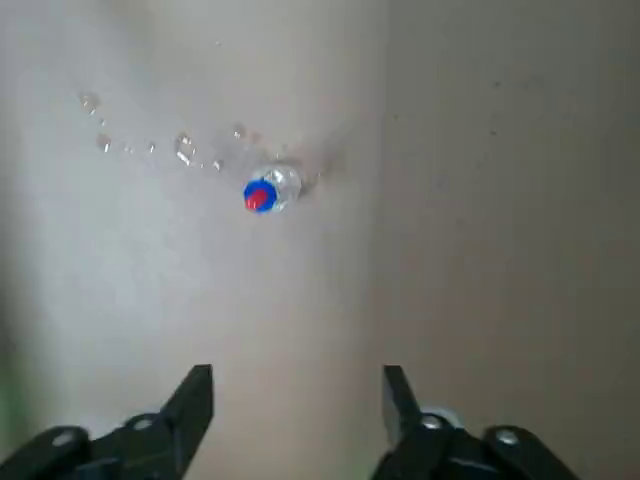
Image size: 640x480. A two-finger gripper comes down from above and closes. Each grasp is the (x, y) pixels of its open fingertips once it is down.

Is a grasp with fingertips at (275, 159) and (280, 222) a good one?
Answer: Yes

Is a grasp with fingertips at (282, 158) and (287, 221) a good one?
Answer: No

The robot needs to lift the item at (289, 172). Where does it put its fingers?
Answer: [[255, 168], [281, 215]]

